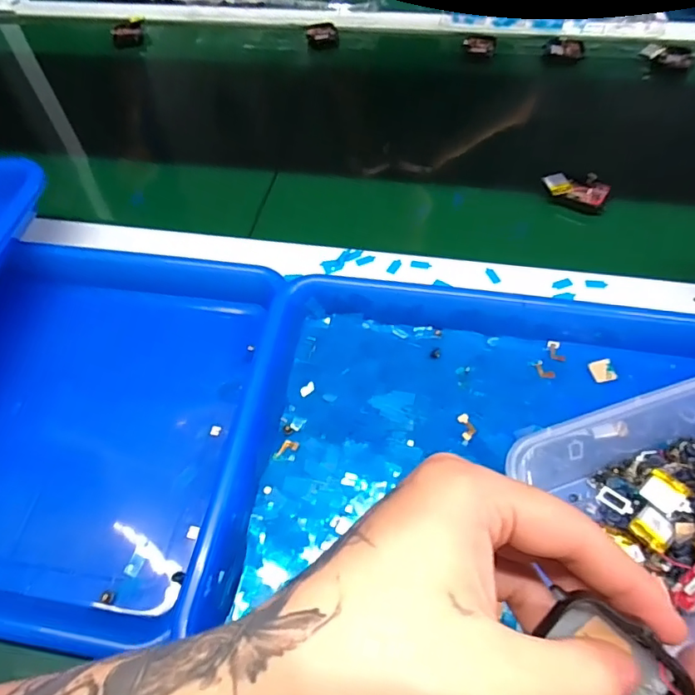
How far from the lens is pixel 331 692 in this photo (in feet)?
0.399

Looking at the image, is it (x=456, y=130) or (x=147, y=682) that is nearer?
(x=147, y=682)

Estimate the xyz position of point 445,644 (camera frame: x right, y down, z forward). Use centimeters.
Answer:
(2.6, 7.8, 12.9)

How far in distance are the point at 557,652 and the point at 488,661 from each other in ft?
0.068

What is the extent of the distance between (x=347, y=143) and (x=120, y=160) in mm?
501

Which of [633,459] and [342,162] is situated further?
[342,162]

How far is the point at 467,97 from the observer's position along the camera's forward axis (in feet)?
3.010

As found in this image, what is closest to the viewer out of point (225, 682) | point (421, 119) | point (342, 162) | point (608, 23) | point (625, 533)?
point (225, 682)

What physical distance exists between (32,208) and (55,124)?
56.4 cm

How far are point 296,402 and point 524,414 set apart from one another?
14.6cm

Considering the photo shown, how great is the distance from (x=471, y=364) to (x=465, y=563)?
20.6 centimetres

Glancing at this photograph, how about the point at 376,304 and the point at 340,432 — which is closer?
the point at 340,432

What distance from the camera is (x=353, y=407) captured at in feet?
1.031

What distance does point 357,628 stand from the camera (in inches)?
5.09

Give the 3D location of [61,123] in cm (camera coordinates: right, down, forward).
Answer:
(-47.1, -36.9, 81.1)

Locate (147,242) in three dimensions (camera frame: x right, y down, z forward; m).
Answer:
(-0.167, -0.088, 0.410)

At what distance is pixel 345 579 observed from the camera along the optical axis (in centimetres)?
13.8

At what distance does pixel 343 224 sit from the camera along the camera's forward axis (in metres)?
0.739

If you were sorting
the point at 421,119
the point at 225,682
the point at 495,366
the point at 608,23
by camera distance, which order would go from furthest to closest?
the point at 421,119 > the point at 608,23 > the point at 495,366 > the point at 225,682

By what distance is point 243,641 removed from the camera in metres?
0.136

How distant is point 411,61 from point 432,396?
2.676 ft

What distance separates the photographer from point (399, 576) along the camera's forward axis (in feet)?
0.448

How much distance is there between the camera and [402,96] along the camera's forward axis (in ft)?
3.099
